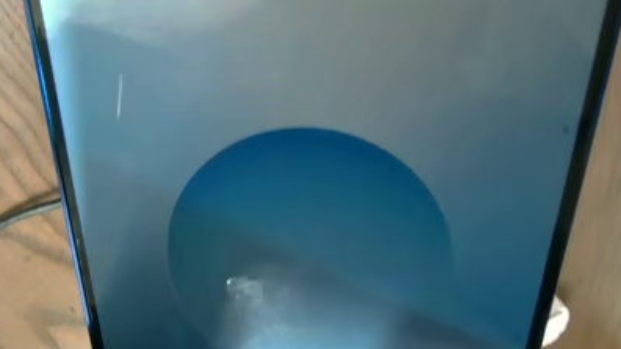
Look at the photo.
Checking: how far is pixel (44,215) from my camera right now?
A) 15.0 centimetres
B) 47.4 centimetres
C) 26.7 centimetres
C
How far does the camera sit from the phone at (312,205)?
A) 7.3 centimetres
B) 15.9 centimetres
C) 1.6 centimetres
D) 3.4 centimetres
A
Tell me the distance between the camera and pixel (19,77).
A) 22.3 centimetres
B) 41.5 centimetres
A
So how far away from us is pixel (283,218) in this picture?
A) 7.4 centimetres
B) 4.9 centimetres
A
Could you estimate how far pixel (554,80) is from the camera?
A) 11.7 centimetres
B) 6.5 centimetres
B
Give me the range from the camera to pixel (139,115).
A) 14.2 centimetres
B) 7.0 centimetres
B
Please report the distance between the lens and pixel (227,219).
A) 1.9 centimetres
B) 1.0 centimetres
C) 7.5 centimetres
D) 3.8 centimetres
C
